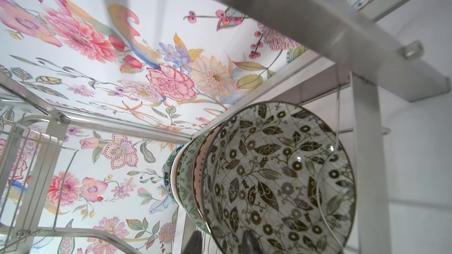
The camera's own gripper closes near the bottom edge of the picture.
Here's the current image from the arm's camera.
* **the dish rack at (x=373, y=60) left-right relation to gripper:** right
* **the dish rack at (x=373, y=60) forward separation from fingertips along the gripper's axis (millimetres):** 41
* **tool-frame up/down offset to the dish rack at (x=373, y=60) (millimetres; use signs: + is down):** -84
